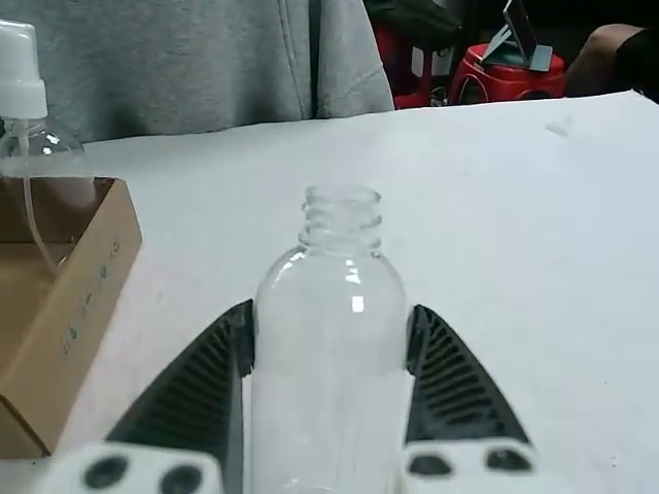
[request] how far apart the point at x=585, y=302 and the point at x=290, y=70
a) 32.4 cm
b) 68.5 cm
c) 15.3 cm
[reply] a) 32.4 cm
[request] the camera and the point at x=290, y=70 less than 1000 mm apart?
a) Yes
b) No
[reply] a) Yes
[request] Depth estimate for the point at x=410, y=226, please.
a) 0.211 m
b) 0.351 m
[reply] b) 0.351 m
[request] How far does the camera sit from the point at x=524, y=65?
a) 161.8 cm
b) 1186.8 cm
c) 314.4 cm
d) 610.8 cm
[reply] a) 161.8 cm
